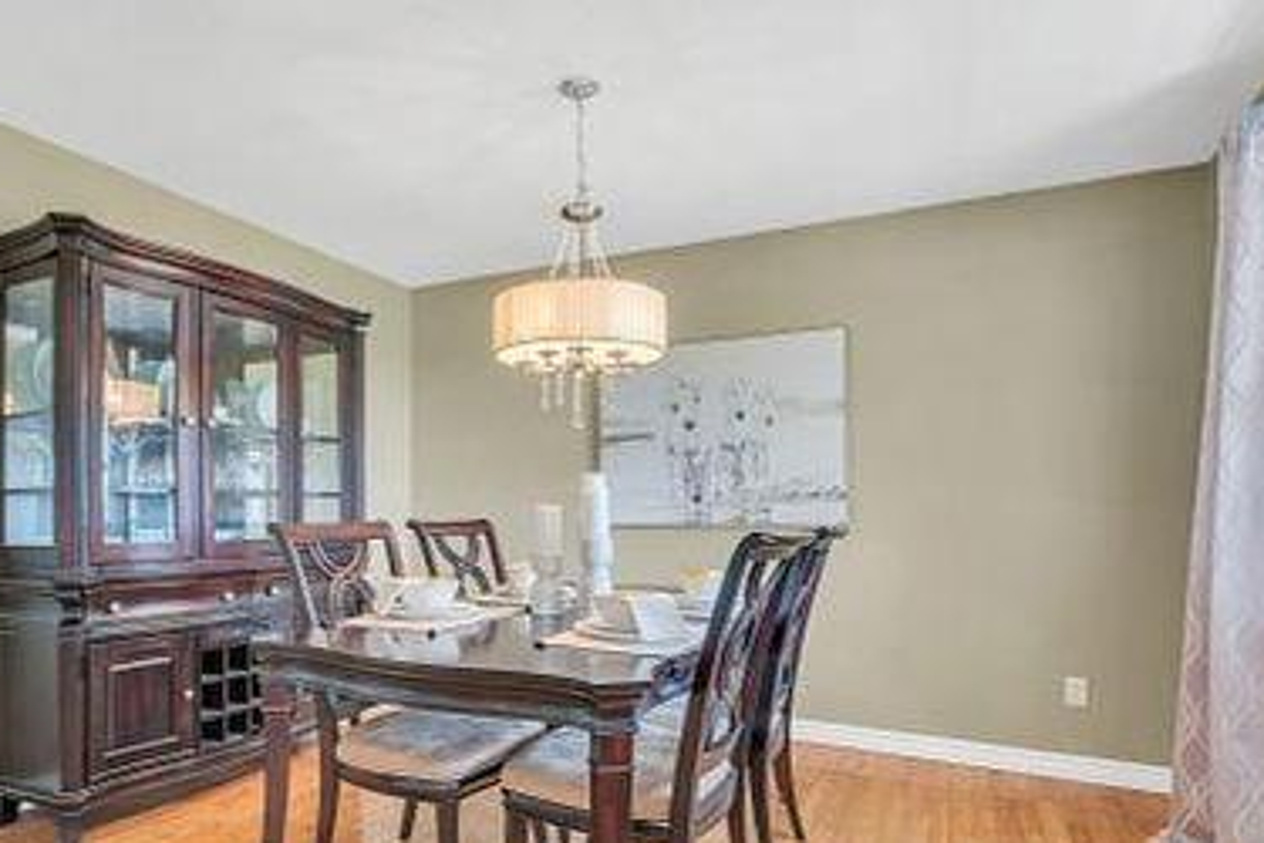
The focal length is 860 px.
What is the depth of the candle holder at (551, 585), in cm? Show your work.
Opposite edges: (551, 554), (551, 616)
Real span ≈ 17.3 cm
Span in the image = 616 - 554 = 62 px
Depth = focal length · real span / span in the image = 860 · 17.3 / 62 = 240.0 cm
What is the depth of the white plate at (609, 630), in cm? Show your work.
Opposite edges: (573, 627), (638, 636)
Real span ≈ 15.6 cm
Span in the image = √((638 - 573)² + (636 - 627)²) = 66 px
Depth = focal length · real span / span in the image = 860 · 15.6 / 66 = 203.3 cm
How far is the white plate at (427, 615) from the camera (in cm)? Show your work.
Opposite edges: (385, 617), (481, 612)
Real span ≈ 25.8 cm
Span in the image = √((481 - 385)² + (617 - 612)²) = 96 px
Depth = focal length · real span / span in the image = 860 · 25.8 / 96 = 231.1 cm
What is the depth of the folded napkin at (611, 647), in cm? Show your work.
Opposite edges: (538, 644), (700, 644)
Real span ≈ 35.9 cm
Span in the image = 700 - 538 = 162 px
Depth = focal length · real span / span in the image = 860 · 35.9 / 162 = 190.6 cm
